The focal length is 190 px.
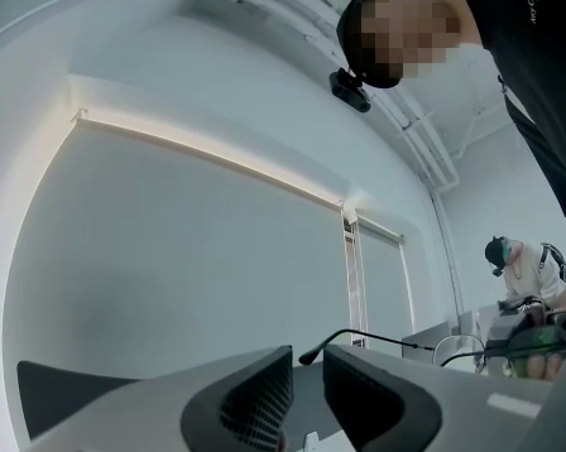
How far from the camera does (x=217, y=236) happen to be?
63.2 centimetres

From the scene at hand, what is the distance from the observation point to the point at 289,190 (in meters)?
0.904

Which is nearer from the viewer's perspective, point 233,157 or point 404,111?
point 233,157

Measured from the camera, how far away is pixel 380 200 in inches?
43.37

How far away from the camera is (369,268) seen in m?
1.107

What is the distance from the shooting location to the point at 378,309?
1.015m

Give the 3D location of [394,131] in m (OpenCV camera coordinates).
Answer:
(1.140, -1.046, 1.761)

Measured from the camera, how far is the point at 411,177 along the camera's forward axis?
1.818 meters

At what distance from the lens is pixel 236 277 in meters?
0.611

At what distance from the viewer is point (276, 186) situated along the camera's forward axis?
86.3 cm

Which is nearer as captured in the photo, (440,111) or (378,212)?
(378,212)

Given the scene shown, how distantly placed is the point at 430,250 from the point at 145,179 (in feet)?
6.605

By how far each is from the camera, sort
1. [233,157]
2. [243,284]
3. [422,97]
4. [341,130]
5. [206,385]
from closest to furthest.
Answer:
[206,385], [243,284], [233,157], [341,130], [422,97]

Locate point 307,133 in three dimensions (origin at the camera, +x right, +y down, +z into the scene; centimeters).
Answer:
(11.1, -46.2, 91.4)

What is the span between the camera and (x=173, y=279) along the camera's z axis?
507 millimetres

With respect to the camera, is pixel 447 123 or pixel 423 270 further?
pixel 447 123

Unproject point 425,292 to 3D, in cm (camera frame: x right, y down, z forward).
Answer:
(115.3, 51.6, 123.1)

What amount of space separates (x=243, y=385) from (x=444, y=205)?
3119 millimetres

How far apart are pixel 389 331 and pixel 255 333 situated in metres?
0.965

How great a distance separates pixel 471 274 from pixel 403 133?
188.9 cm

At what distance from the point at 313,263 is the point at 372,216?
2.216 feet

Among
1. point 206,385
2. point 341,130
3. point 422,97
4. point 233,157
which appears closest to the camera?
point 206,385

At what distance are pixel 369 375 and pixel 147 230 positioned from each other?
636 mm
